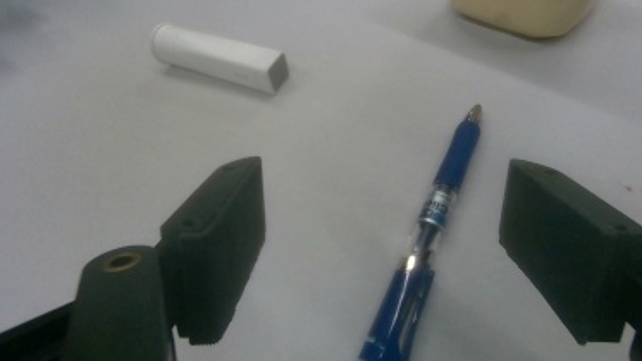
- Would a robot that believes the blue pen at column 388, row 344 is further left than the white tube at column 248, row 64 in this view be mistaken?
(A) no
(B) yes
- B
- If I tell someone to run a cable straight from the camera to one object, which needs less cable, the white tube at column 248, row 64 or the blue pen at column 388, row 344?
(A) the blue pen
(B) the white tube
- A
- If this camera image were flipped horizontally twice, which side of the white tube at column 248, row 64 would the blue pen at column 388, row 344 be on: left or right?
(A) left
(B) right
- B
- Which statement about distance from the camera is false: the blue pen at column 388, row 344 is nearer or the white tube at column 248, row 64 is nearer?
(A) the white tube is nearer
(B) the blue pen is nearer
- A
